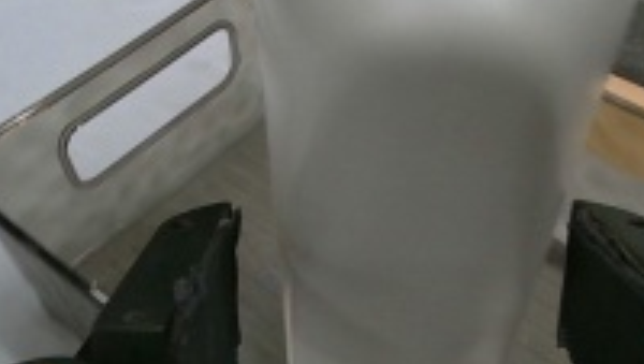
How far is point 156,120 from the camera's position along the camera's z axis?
0.327 metres

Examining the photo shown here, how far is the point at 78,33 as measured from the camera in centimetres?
37.7

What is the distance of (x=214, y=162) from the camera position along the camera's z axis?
311 millimetres

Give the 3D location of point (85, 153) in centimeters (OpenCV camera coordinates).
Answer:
(-10.5, -1.3, 31.5)

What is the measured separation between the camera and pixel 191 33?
0.874 feet

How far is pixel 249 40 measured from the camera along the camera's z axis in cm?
30.1

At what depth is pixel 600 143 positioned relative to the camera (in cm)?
23.6

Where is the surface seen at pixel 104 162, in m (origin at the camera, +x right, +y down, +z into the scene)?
(-0.095, -0.008, 0.311)

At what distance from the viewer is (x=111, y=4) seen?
15.44 inches

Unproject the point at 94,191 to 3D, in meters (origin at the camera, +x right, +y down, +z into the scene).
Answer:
(-0.085, 0.004, 0.267)

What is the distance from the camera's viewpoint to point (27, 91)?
1.141 ft

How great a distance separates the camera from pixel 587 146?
0.789 ft
